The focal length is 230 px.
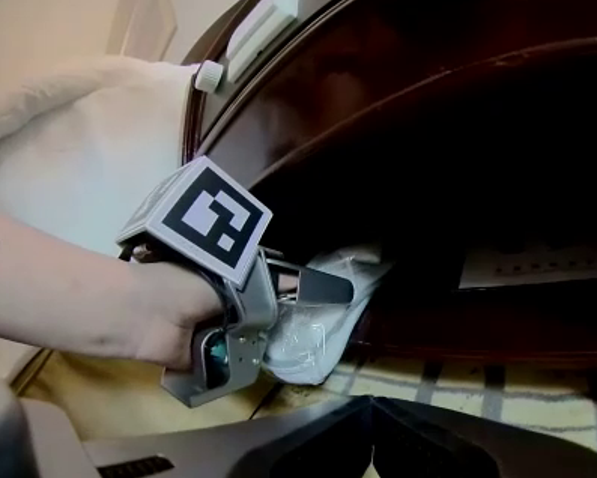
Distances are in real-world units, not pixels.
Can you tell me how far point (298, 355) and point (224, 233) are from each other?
0.442 ft

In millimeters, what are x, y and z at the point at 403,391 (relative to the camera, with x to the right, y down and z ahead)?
(130, 203, 236)

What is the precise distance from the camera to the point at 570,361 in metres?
0.067

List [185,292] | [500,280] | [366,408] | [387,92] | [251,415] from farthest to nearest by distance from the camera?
[251,415] > [500,280] > [185,292] > [387,92] > [366,408]

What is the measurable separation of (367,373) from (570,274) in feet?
1.010

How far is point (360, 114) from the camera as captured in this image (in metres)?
0.123

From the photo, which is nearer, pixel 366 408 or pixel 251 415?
pixel 366 408

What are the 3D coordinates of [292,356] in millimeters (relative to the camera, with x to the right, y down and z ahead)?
(-11, 112, 205)

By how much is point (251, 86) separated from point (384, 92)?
10.8 centimetres

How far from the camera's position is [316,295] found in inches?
7.65

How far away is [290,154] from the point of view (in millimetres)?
171

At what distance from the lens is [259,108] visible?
6.95 inches

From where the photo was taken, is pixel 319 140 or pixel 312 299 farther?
pixel 312 299

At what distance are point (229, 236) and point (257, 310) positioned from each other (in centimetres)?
5.1

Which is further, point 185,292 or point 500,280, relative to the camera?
point 500,280

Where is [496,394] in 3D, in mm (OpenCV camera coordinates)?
(214, 173, 151)

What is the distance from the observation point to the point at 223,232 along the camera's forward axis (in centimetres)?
14.8

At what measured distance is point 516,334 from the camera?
11.4 centimetres

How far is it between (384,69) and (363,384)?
1.185 ft

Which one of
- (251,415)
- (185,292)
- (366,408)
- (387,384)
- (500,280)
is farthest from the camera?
(251,415)

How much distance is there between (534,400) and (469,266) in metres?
0.180

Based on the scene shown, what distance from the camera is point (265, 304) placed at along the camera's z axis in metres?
0.158

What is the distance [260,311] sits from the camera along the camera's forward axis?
15.4cm
